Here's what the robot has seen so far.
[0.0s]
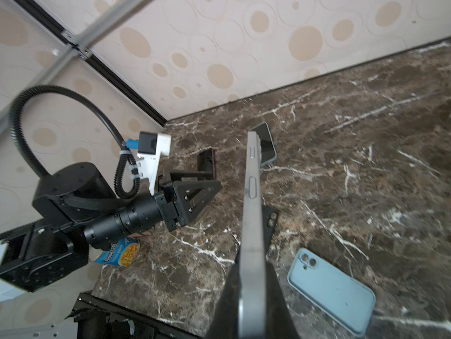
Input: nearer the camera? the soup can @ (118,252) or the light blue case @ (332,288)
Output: The light blue case
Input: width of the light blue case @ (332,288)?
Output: 76 millimeters
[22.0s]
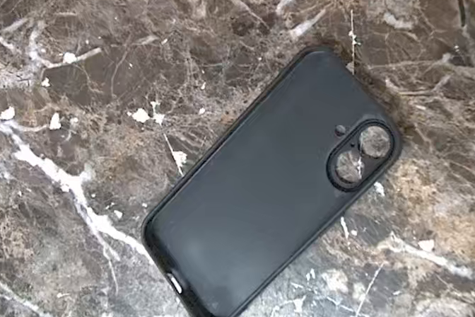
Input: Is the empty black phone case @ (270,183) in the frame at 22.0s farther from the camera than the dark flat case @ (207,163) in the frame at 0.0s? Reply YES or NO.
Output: NO
